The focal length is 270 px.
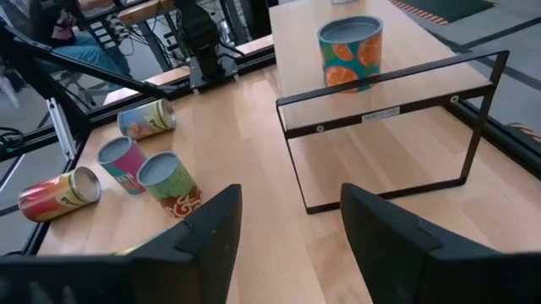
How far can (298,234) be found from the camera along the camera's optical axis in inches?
13.99

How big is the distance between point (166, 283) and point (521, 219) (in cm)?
39.2

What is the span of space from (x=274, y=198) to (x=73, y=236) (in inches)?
13.56

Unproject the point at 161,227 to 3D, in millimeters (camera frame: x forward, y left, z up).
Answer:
(421, 166, -118)

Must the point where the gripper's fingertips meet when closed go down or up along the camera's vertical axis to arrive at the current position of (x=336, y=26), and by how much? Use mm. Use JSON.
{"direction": "up", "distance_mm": 149}

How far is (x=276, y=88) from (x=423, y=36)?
0.331 m

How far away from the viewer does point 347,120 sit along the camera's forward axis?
0.897ft

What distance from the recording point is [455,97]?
25.9 centimetres

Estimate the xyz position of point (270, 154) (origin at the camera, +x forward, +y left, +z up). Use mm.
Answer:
(472, -1, -8)

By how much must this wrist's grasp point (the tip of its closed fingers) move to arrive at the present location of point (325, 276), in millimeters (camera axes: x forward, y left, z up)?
(201, -53, -124)

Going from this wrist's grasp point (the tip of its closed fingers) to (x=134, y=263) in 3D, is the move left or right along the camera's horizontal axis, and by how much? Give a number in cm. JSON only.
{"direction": "left", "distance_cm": 2.8}

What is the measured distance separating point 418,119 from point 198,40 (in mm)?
483

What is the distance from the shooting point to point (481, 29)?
2081mm

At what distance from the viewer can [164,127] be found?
581mm

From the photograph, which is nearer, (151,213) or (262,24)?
(151,213)

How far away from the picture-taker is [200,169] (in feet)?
1.609

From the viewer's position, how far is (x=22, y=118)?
113.50 inches

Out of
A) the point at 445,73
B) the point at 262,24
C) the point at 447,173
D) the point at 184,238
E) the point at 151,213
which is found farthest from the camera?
the point at 262,24

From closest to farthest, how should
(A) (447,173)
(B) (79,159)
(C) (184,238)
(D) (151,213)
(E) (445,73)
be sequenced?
(C) (184,238)
(E) (445,73)
(A) (447,173)
(D) (151,213)
(B) (79,159)

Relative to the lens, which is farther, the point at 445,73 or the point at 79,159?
the point at 79,159

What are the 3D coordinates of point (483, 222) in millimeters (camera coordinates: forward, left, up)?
(307, -241, -81)

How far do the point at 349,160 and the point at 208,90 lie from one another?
41.8 centimetres

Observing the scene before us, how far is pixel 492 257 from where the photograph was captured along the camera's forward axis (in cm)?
4.4

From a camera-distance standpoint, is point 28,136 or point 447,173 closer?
point 447,173

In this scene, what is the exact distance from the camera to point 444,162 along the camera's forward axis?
0.372 metres

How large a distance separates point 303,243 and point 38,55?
646mm

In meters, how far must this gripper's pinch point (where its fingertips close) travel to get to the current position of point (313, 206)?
0.281
